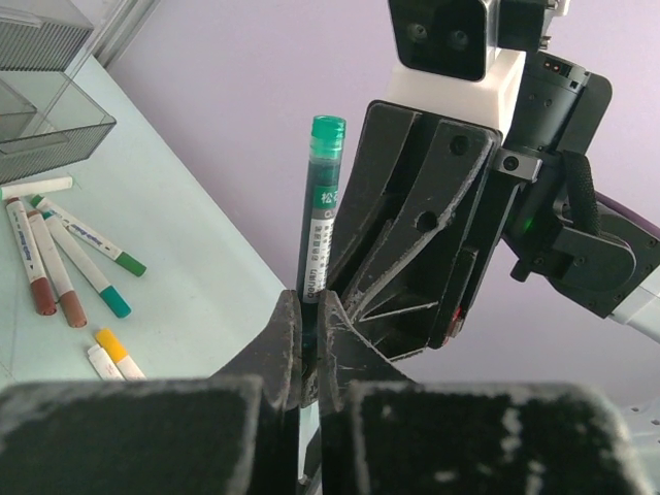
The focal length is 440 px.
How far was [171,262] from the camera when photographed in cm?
51.7

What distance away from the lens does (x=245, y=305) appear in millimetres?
576

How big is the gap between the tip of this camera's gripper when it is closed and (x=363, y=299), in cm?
2.2

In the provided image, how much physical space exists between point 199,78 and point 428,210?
681mm

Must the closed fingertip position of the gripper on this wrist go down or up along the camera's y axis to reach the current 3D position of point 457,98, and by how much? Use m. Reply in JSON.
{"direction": "up", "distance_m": 0.082}

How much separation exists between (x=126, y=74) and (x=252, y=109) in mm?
254

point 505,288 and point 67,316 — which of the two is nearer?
point 67,316

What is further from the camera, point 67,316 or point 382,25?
point 382,25

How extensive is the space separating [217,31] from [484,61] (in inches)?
26.02

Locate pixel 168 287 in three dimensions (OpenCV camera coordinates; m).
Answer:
(-0.178, 0.044, 0.482)

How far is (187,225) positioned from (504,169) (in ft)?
1.614

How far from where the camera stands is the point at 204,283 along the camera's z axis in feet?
1.770

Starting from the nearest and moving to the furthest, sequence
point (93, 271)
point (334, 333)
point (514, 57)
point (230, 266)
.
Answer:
point (334, 333), point (514, 57), point (93, 271), point (230, 266)

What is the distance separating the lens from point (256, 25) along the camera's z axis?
70.3 centimetres

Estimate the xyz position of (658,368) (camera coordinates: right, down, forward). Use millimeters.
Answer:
(456, 168, 620)

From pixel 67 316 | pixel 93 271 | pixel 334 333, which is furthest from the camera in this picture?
pixel 93 271

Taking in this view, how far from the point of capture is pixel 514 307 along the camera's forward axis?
0.659m

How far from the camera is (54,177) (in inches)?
18.06

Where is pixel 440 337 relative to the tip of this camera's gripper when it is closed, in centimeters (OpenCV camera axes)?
(5.5, 2.3, 5.4)

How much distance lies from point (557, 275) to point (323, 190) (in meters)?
0.195

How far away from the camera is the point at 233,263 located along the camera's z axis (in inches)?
24.51

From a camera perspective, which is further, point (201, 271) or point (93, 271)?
point (201, 271)

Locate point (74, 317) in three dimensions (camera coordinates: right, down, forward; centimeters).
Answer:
(-20.9, 5.7, 35.5)

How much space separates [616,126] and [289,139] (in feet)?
1.529

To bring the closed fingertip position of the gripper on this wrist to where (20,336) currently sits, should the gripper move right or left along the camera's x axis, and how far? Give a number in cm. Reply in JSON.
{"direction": "left", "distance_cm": 22.3}

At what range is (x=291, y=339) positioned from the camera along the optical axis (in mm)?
100

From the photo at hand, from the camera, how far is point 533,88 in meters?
0.229
